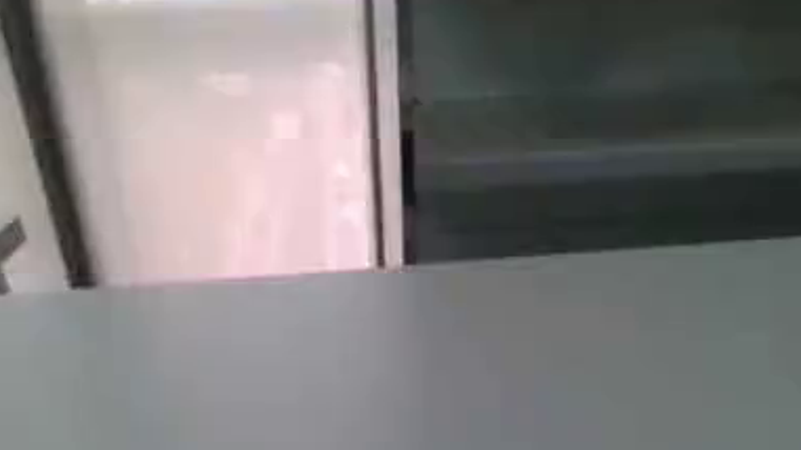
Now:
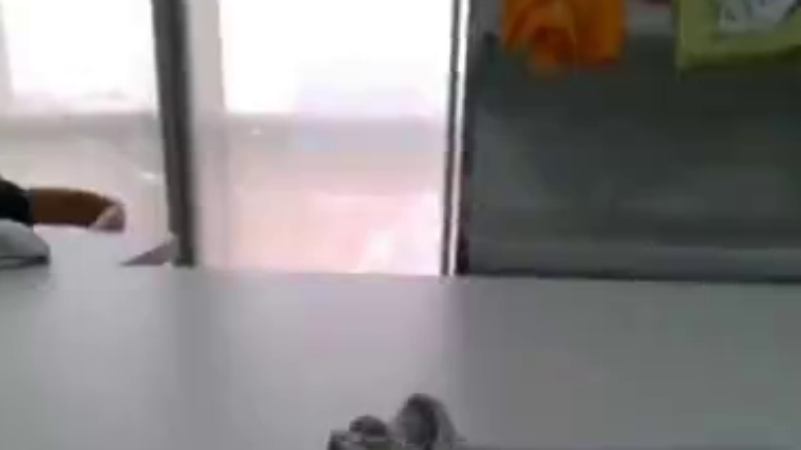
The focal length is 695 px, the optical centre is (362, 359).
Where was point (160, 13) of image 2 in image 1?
out of view
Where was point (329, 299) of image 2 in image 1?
[259, 356]
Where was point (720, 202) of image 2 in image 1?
[686, 73]
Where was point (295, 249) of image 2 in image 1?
[194, 168]
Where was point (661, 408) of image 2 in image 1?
out of view
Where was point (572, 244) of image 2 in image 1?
[537, 150]
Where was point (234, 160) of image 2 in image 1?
[102, 65]
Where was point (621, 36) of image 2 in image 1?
out of view
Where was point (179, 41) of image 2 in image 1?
out of view
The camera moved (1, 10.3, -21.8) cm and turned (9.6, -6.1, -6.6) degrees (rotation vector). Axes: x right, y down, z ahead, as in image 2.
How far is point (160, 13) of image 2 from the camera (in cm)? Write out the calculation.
Match in image 1: out of view, so can't triangulate
Estimated depth ≈ 168.9 cm
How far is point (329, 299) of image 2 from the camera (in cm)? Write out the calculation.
Match in image 1: (259, 356)
Lens distortion: small
Without the rotation = (259, 356) rotated by (-9.6, 6.1, 6.6) degrees = (327, 465)
Disparity in y = 465 - 299 = 166 px
Pixels from centre = 465 - 359 = 106 px
Depth = (focal length * move down - pixels from centre * move ahead) / disparity = (695 * 10.3 - 106 * (-21.8)) / 166 = (7158.5 - (-2310.8)) / 166 = 9469.3 / 166 = 57.0 cm
